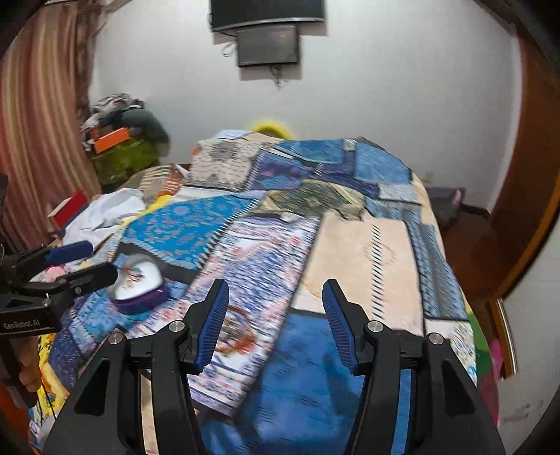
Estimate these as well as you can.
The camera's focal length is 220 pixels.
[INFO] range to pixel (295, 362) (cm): 16.5
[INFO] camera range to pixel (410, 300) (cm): 22.8
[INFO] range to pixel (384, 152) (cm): 69.2
